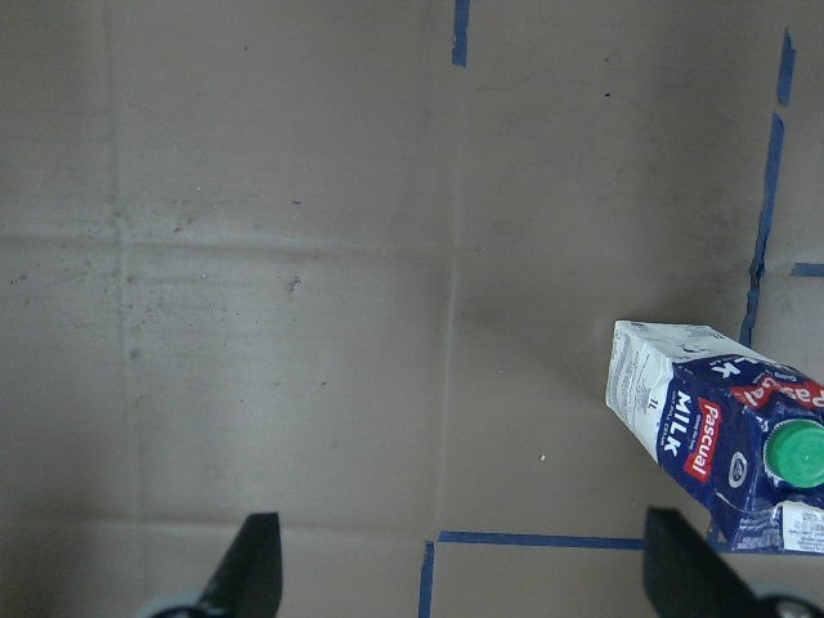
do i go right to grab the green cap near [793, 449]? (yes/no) yes
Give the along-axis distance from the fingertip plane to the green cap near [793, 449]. 12.0 centimeters in the pointing direction.
